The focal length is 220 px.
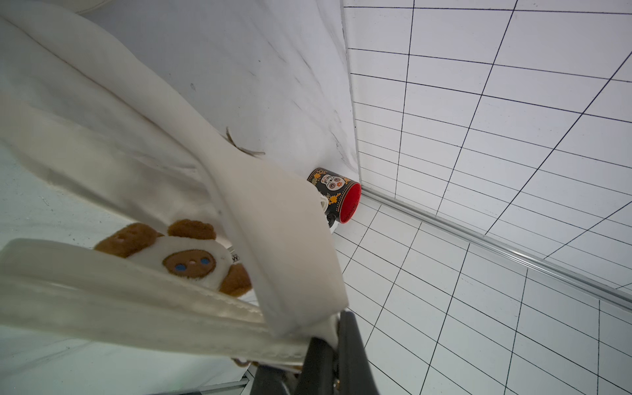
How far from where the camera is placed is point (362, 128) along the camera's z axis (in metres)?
0.653

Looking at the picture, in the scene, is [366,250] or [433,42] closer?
[433,42]

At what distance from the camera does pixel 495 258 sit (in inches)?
27.82

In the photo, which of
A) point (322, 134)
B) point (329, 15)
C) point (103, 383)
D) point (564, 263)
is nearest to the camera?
point (103, 383)

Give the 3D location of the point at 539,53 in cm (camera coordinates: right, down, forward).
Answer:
(32.1, -20.3, 33.2)

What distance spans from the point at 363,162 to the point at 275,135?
0.416 m

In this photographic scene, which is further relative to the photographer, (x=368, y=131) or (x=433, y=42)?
(x=368, y=131)

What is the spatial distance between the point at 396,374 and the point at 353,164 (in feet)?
1.940

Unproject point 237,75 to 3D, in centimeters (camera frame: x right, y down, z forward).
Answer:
(-12.5, -16.4, 31.7)

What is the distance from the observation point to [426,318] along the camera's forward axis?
0.657 m

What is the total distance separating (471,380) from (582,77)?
2.145 ft

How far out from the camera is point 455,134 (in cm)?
50.6

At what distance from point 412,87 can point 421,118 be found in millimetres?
76

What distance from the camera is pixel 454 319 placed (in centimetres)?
64.3

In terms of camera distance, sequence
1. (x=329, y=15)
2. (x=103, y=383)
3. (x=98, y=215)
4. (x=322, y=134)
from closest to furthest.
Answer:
(x=98, y=215), (x=103, y=383), (x=329, y=15), (x=322, y=134)

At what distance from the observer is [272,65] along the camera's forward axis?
359mm

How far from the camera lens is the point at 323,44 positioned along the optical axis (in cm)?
43.4

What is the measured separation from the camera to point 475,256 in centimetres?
72.0

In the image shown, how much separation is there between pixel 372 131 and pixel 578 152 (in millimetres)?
413

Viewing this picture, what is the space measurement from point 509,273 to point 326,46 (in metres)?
0.788

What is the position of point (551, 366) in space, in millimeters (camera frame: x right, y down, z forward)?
(567, 397, 553)

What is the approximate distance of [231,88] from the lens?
0.316m

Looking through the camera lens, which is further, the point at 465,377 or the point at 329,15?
the point at 465,377
